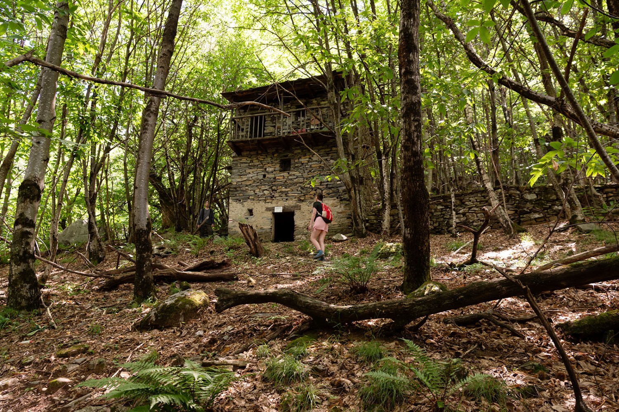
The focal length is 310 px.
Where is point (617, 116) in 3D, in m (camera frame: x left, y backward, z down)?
(-6.65, -6.59, -1.94)

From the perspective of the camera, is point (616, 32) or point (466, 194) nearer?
point (616, 32)

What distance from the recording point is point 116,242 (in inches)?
508

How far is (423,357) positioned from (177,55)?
38.4 ft

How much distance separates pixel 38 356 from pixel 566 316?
231 inches

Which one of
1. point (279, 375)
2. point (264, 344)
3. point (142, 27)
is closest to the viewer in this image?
point (279, 375)

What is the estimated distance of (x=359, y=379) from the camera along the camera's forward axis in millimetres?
2465

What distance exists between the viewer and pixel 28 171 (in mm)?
4867

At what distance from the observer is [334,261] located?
4527 mm

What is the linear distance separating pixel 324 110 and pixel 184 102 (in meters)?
7.01

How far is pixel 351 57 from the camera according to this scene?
27.5 feet

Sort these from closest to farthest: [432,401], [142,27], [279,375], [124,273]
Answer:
[432,401]
[279,375]
[124,273]
[142,27]

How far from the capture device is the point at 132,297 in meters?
5.57

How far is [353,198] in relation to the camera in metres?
10.7

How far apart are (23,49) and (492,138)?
33.7 feet

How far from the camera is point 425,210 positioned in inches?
146

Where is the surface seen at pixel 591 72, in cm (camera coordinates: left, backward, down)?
(-866, -938, -409)

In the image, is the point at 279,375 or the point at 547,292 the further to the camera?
the point at 547,292

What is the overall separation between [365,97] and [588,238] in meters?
5.79

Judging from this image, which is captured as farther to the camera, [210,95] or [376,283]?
[210,95]

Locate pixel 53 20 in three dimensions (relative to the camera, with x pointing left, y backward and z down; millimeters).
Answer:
(4434, -5293, -3212)

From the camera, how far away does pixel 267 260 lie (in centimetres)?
816

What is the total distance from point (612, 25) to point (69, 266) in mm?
13176
